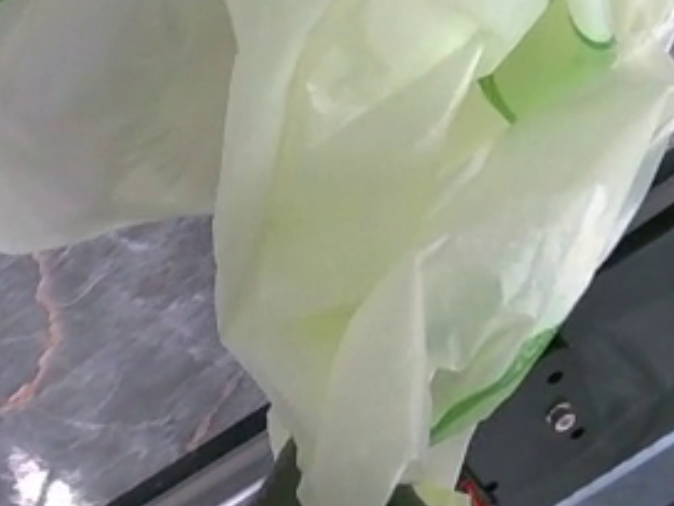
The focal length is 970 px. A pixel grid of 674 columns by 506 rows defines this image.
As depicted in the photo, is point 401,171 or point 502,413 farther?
point 502,413

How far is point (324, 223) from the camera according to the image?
0.112 metres

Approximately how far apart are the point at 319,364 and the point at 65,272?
16.5 centimetres

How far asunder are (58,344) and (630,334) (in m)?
0.213

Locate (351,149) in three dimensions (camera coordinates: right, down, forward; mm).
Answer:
(2, -11, 109)

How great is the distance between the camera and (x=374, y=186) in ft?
0.365

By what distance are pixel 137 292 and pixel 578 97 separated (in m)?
0.181

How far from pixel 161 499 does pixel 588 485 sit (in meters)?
0.194

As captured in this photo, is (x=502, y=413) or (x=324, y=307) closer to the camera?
(x=324, y=307)

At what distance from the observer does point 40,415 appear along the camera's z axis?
0.931 ft

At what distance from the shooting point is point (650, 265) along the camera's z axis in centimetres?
34.9

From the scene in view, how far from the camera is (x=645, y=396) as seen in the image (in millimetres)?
393

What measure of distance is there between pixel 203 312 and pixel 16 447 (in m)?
0.070

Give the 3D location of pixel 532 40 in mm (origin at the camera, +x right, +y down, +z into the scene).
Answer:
(23, -25, 116)

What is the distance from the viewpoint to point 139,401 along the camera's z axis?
29.5cm

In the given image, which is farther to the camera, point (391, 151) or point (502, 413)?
point (502, 413)

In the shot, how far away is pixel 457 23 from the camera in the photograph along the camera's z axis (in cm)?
10.7

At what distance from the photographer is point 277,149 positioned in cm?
10.9

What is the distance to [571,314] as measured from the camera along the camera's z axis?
349 millimetres

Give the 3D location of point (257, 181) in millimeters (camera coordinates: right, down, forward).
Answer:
(-9, -8, 110)

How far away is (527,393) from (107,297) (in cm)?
16.0
